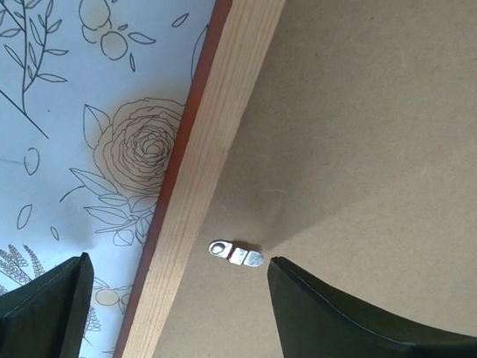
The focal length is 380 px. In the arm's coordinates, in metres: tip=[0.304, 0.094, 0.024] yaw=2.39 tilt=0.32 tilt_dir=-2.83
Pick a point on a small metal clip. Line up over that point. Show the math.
Small metal clip: at (241, 257)
Where the gripper would land: (179, 260)
Offset right in the image ≈ 0.029 m
Offset up in the image ≈ -0.011 m
Image right, in the arm's axes = (cos(yaw), sin(yaw)) = (cos(2.39), sin(2.39)) = (-0.731, 0.683)
Image up, in the arm's axes = (-sin(yaw), cos(yaw)) = (-0.683, -0.731)
Move = offset right * image right + offset up * image up = 0.029 * (-0.731, 0.683) + (-0.011) * (-0.683, -0.731) = (-0.014, 0.028) m
Target = tip + move = (0.304, 0.094) + (-0.014, 0.028) = (0.290, 0.122) m
Distance to move = sqrt((-0.014)^2 + 0.028^2) = 0.031 m
Lined up before moving (within 0.02 m)? 0.031 >= 0.02, so no
